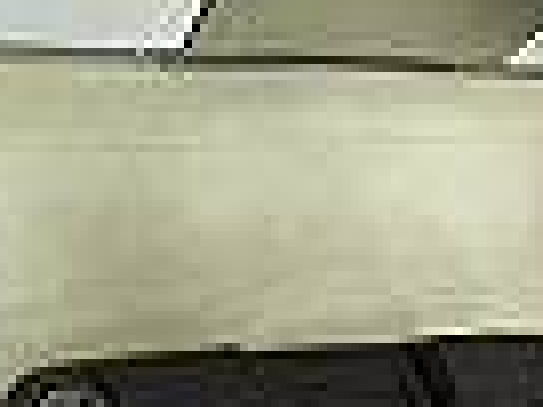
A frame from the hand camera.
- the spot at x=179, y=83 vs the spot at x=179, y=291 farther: The spot at x=179, y=83
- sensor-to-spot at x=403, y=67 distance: 1.369 m
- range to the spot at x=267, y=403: 0.602 m
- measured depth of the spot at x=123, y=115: 1.041 m
